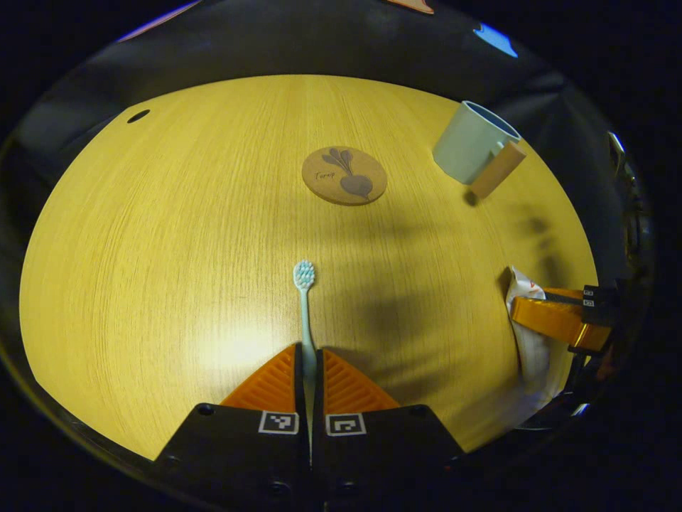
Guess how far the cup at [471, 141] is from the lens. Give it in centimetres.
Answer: 17.8 cm
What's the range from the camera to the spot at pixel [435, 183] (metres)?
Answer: 0.232 m
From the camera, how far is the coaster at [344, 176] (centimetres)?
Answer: 21.0 cm
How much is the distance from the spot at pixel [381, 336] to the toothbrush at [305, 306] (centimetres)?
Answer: 6.2 cm
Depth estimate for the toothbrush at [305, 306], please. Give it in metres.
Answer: 0.155 m
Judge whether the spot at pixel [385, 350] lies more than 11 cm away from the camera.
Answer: yes
